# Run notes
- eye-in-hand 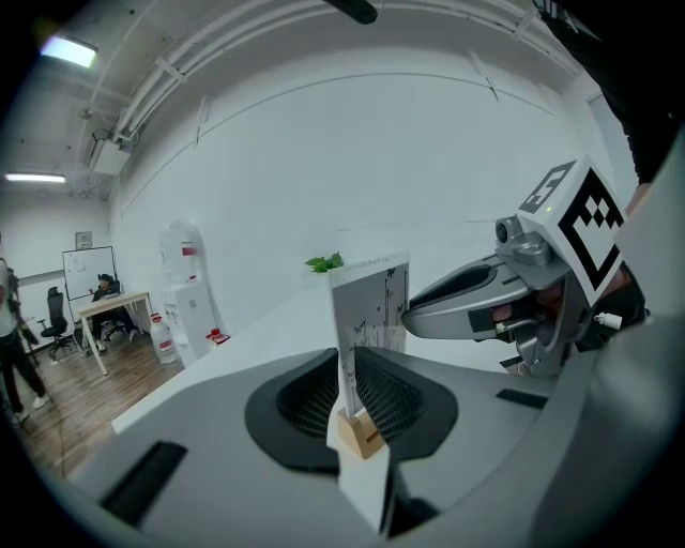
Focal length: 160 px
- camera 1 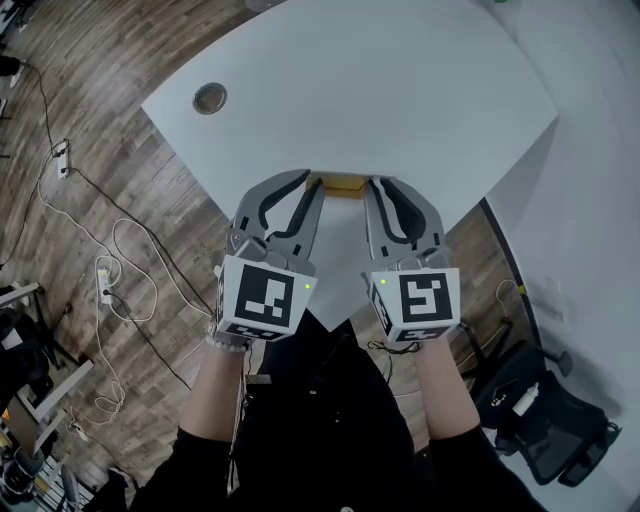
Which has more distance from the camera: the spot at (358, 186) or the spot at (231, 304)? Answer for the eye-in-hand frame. the spot at (231, 304)
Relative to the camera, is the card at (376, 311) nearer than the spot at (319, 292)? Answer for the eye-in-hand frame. yes
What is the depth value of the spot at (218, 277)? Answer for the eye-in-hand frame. around 1001 millimetres
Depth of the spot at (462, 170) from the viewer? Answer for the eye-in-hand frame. around 696 millimetres
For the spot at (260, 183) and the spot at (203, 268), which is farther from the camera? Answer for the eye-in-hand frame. the spot at (203, 268)
